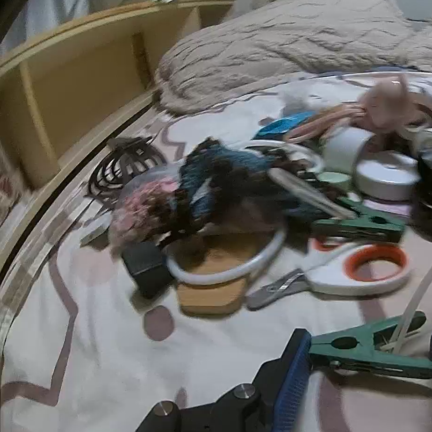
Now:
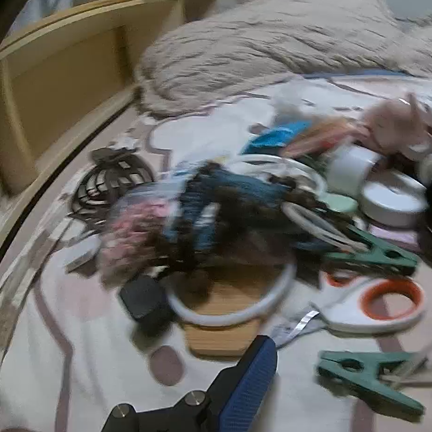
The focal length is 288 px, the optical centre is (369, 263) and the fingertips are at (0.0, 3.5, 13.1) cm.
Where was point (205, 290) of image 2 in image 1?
[201, 255]
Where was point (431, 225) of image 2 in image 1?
[422, 195]
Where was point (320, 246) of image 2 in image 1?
[307, 212]
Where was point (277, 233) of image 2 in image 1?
[268, 200]
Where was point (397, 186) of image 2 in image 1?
[392, 163]
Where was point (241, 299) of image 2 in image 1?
[231, 262]
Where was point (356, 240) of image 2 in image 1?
[345, 207]
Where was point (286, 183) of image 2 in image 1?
[278, 154]
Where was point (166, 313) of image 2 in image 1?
[164, 276]
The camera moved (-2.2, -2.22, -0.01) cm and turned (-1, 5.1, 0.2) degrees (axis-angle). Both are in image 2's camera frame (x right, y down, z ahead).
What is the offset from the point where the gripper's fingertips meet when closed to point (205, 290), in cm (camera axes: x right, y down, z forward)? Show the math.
In image 1: (201, 255)
Lens distortion: too large to triangulate
Depth ~ 14.2 cm
Right of the camera ~ -9.1 cm
Down from the camera ~ 1.5 cm
From the fingertips = (right, down, depth) - fingertips = (-9.1, 1.5, 14.2) - (0.0, 3.5, 13.1) = (-9.1, -2.0, 1.1) cm
If I closed now, would that point be between the fingertips? no
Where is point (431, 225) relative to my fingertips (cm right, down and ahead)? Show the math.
In image 1: (422, 195)
Lens distortion: small
Without the rotation = (422, 195) rotated by (1, -5.1, -0.2) degrees = (396, 190)
Disparity in x = 396 - 431 = -35 px
Pixels from centre = 396 - 369 = 27 px
Depth = (focal length * move right - pixels from centre * move ahead) / disparity = (288 * (-2.2) - 27 * (-0.01)) / (-35) = (-633.6 - (-0.27)) / (-35) = -633.33 / (-35) = 18.1 cm
Right of the camera = (x - centre x) * depth / focal length = (431 - 369) * 18.1 / 288 = 3.9 cm
Down from the camera = (y - centre y) * depth / focal length = (225 - 263) * 18.1 / 288 = -2.4 cm
From the fingertips = (right, down, depth) - fingertips = (3.9, -2.4, 18.1) - (0.0, 3.5, 13.1) = (3.9, -5.9, 5.0) cm
If I closed now, would that point be between the fingertips? no
